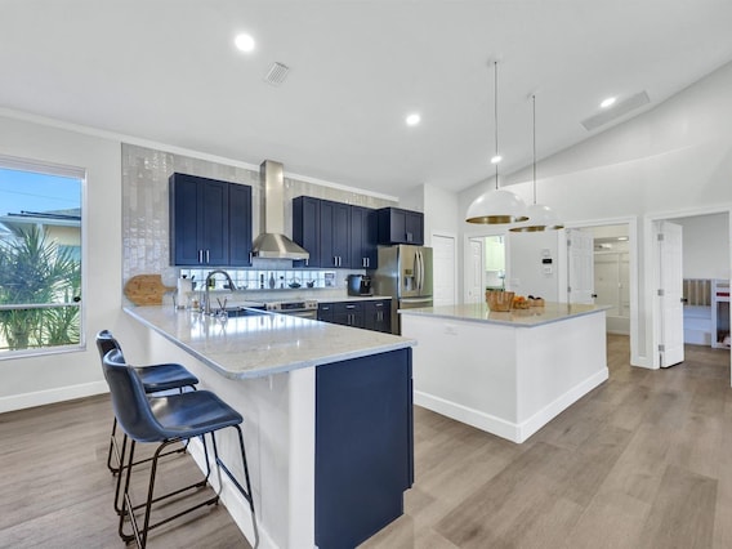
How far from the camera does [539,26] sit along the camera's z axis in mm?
3138

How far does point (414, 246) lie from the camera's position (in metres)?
5.87

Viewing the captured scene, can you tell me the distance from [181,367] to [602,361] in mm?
4486

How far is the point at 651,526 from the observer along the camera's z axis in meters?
1.77

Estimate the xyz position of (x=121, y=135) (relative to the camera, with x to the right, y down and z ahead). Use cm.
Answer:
(-269, -152, 366)

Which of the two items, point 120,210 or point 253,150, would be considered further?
point 253,150

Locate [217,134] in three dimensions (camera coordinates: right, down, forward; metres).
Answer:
(-1.74, -1.62, 3.93)

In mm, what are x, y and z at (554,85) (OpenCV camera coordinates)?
(2167, -2179, 4087)

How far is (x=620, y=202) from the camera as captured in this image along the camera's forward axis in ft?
16.8

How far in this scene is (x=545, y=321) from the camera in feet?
9.08

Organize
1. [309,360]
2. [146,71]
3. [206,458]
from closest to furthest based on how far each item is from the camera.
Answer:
[309,360] < [206,458] < [146,71]

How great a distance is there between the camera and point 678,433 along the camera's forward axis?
2.83 metres

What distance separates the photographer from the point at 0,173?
124 inches

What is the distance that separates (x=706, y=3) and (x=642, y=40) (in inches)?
18.3

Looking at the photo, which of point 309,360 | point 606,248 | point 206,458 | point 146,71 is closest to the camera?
point 309,360

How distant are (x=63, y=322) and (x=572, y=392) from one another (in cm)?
519

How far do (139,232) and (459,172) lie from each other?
493cm

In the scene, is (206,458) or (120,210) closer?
(206,458)

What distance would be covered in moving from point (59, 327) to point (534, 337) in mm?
4571

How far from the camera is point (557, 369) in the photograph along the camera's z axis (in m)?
3.20

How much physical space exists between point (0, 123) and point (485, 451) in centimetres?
504

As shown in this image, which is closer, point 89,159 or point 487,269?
point 89,159

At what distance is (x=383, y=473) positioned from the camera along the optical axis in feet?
5.45
